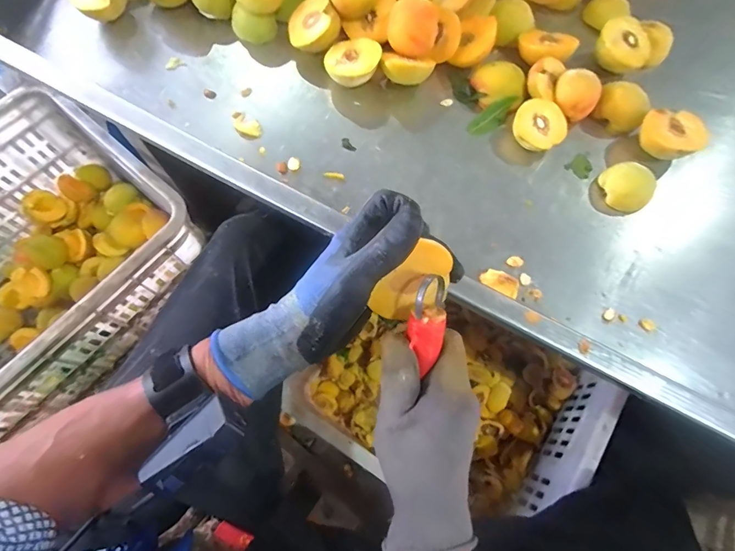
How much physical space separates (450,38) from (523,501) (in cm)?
57.7

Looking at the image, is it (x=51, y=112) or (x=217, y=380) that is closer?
(x=217, y=380)

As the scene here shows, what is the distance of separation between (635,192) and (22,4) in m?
0.76

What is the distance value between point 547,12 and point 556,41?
88 millimetres

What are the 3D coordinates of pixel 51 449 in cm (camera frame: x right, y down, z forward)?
(-19.9, 11.0, 26.2)

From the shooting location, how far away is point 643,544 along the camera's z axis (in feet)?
1.21

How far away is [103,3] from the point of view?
48.3 cm

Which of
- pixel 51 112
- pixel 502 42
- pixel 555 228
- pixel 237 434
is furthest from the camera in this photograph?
pixel 51 112

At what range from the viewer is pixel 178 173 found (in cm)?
77.1

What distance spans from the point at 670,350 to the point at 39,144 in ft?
3.08

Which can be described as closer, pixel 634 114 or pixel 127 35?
pixel 634 114

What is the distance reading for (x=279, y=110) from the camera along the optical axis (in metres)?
0.48

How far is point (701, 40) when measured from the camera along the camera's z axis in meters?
0.56

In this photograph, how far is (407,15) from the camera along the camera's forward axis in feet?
1.50

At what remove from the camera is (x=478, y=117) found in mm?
480

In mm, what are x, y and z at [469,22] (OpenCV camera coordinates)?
(119, -295, 483)

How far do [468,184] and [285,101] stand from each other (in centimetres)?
23.2

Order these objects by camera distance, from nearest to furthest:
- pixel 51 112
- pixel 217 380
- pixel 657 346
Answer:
pixel 217 380, pixel 657 346, pixel 51 112

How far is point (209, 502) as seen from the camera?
0.40m

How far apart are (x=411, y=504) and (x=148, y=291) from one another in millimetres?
531

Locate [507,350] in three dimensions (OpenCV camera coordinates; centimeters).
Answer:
(21.8, 11.7, 64.4)

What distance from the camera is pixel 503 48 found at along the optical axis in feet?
1.68

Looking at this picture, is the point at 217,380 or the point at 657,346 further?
the point at 657,346
